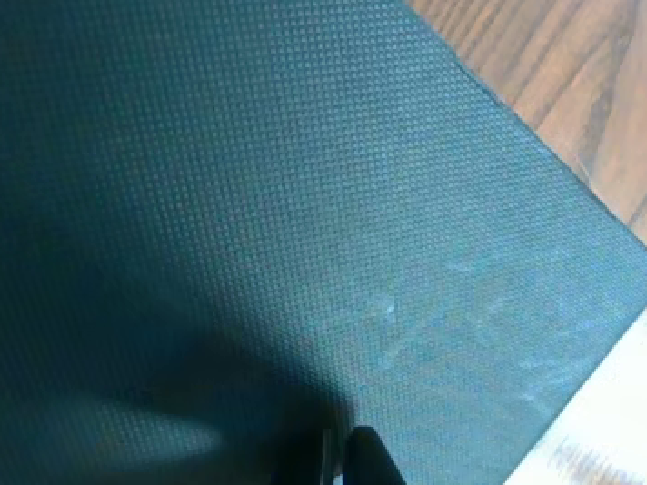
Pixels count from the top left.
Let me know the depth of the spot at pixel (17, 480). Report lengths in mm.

79 mm

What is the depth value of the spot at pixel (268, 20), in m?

0.073 m

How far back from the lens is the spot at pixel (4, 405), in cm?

7.6 cm

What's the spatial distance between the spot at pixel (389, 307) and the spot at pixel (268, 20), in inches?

1.8 in

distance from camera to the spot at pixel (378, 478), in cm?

7.3 cm

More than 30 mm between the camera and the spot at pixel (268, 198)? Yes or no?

yes

